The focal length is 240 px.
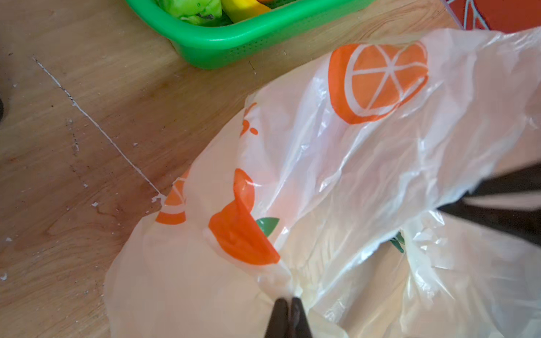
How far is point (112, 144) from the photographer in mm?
251

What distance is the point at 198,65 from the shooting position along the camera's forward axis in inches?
10.79

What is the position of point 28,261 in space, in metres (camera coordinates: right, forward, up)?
(-0.203, 0.219, -0.073)

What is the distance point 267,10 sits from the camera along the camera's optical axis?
11.24 inches

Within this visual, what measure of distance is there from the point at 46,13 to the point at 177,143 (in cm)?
17.4

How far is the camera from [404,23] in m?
0.386

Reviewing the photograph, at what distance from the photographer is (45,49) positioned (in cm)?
25.5

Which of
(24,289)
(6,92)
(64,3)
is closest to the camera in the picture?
(24,289)

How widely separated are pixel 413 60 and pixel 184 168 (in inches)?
8.75

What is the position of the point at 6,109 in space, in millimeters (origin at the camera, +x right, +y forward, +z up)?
(-237, 237, 49)

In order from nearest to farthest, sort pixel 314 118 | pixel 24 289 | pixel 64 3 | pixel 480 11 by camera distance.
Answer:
pixel 314 118 < pixel 24 289 < pixel 64 3 < pixel 480 11

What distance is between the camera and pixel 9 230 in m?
0.221

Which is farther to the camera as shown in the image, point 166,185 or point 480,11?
point 480,11

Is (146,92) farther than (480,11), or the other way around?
(480,11)

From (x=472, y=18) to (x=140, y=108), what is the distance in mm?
619

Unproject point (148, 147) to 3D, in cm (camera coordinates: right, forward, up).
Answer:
(-12.3, 25.9, 2.1)

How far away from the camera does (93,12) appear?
272 millimetres

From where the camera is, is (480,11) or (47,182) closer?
(47,182)

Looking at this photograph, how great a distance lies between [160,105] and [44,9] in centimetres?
13.8

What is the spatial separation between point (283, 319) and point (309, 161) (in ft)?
0.217

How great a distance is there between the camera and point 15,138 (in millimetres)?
235

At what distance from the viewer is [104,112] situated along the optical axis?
0.256 m

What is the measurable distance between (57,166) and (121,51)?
0.409ft
